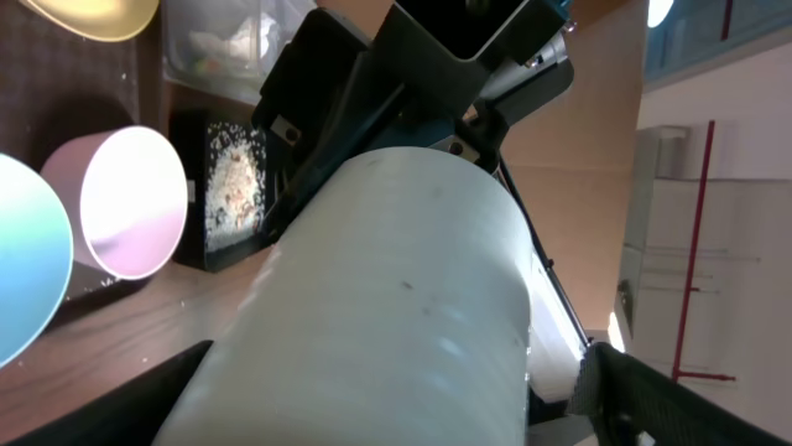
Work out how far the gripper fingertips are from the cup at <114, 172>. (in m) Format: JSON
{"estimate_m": 0.344}

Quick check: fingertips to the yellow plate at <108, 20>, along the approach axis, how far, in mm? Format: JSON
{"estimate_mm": 288}

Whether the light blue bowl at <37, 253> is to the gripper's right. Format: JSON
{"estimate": false}

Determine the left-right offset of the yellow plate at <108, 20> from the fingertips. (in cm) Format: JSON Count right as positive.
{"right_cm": -23.4}

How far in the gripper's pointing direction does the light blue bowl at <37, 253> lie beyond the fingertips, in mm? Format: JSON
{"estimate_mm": 142}

